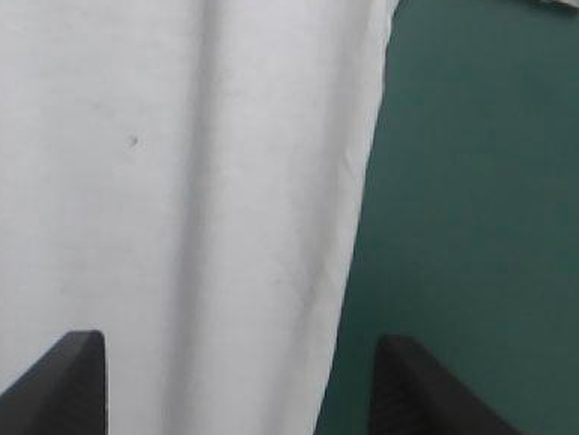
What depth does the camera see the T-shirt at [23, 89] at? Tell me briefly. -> In this image, the depth of the T-shirt at [23, 89] is roughly 23.3 cm.
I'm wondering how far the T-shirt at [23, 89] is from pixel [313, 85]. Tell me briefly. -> The T-shirt at [23, 89] lies at a distance from pixel [313, 85] of about 9.3 cm.
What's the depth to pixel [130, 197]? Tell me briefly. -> The distance from the camera to pixel [130, 197] is 22.6 cm.
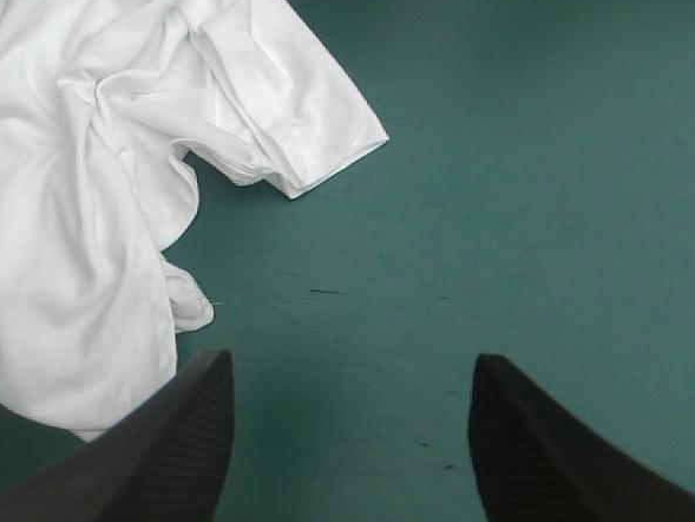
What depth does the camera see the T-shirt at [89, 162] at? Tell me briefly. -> In this image, the depth of the T-shirt at [89, 162] is roughly 32.7 cm.
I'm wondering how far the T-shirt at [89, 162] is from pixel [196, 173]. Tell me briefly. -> The T-shirt at [89, 162] lies at a distance from pixel [196, 173] of about 6.3 cm.
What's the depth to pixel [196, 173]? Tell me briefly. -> The distance from the camera to pixel [196, 173] is 36.5 cm.
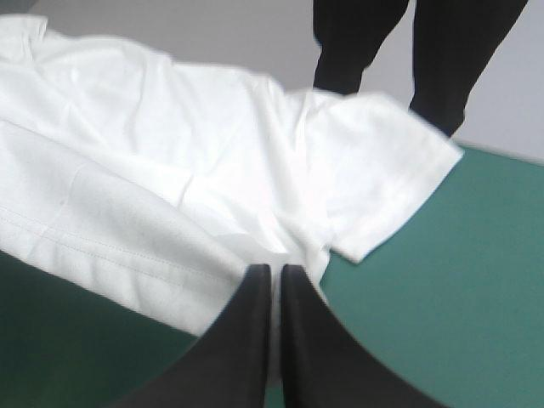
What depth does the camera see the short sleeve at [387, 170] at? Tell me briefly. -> In this image, the depth of the short sleeve at [387, 170] is roughly 41.3 cm.
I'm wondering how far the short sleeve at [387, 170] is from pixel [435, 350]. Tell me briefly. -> The short sleeve at [387, 170] lies at a distance from pixel [435, 350] of about 16.6 cm.
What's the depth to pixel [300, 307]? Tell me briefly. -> The distance from the camera to pixel [300, 307] is 9.3 cm.
